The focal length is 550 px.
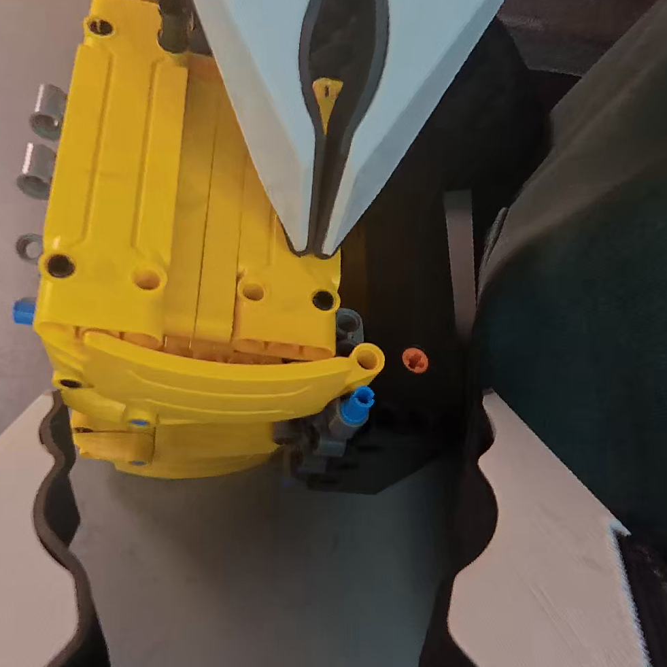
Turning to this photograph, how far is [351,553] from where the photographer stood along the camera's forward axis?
17.4 centimetres

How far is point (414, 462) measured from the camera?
143 millimetres

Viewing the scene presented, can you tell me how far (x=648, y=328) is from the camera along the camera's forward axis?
0.148m

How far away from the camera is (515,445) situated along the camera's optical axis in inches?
4.36

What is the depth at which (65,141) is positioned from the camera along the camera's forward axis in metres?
0.118

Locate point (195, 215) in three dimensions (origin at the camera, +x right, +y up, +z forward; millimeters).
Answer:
(-31, 24, 126)

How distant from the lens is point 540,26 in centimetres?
180.1

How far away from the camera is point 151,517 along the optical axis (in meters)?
0.167

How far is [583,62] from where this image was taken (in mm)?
1759

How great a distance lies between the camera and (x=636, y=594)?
0.077 m
